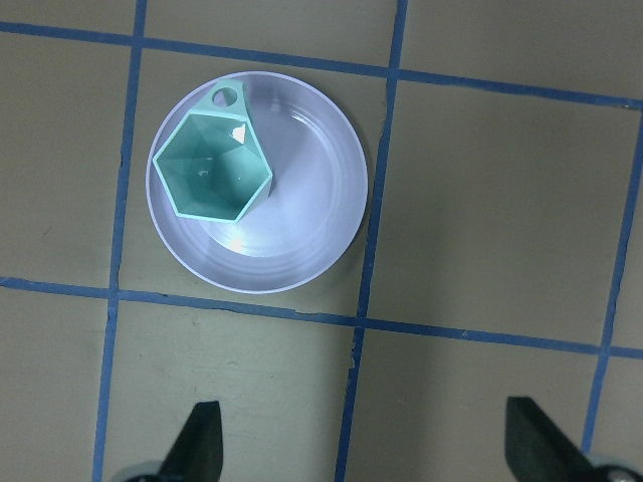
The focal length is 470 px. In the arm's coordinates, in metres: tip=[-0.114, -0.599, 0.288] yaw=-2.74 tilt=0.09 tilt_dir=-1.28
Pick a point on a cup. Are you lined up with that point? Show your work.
Cup: at (212, 166)
Going straight down, the gripper lands at: (336, 294)
Offset right in the image ≈ -0.115 m
Offset up in the image ≈ 0.126 m
Image right, in the arm's axes = (cos(yaw), sin(yaw)) = (cos(-2.74), sin(-2.74)) = (-0.920, -0.391)
Image up, in the arm's axes = (-sin(yaw), cos(yaw)) = (0.391, -0.920)
Move = offset right · image right + offset up · image up = -0.115 · (-0.920, -0.391) + 0.126 · (0.391, -0.920) = (0.155, -0.071) m
New position = tip + move = (-0.114, -0.599) + (0.155, -0.071) = (0.041, -0.670) m
Distance to move = √(0.155² + (-0.071)²) = 0.170 m
Lined up (within 0.02 m)? 0.170 ≥ 0.02, so no
